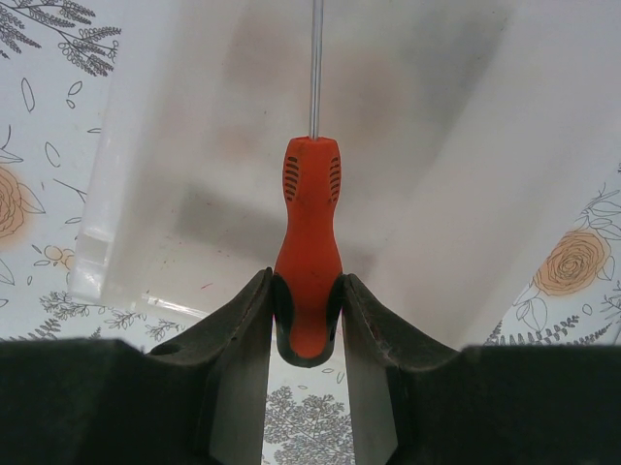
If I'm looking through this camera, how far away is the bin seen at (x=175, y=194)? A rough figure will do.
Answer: Roughly 7 inches.
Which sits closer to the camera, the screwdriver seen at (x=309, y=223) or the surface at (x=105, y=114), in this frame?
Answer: The screwdriver seen at (x=309, y=223).
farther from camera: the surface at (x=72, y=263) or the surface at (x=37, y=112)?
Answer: The surface at (x=72, y=263).
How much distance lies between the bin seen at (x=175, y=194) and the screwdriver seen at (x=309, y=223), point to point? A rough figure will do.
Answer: Roughly 3 inches.
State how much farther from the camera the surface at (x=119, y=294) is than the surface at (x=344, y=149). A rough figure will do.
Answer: Roughly 1 inch.
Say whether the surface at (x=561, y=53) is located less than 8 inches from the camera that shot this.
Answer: Yes.
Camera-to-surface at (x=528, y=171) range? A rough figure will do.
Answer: Roughly 7 inches.
